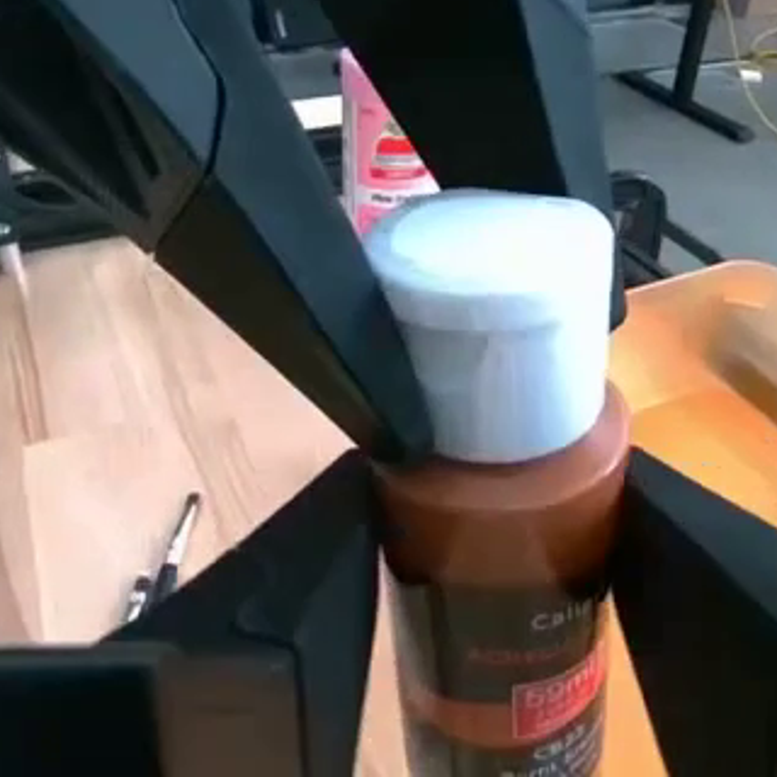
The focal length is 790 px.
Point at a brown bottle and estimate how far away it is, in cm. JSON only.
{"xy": [489, 258], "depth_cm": 8.1}
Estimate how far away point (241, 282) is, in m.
0.081
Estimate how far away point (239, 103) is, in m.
0.073
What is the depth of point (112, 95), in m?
0.075
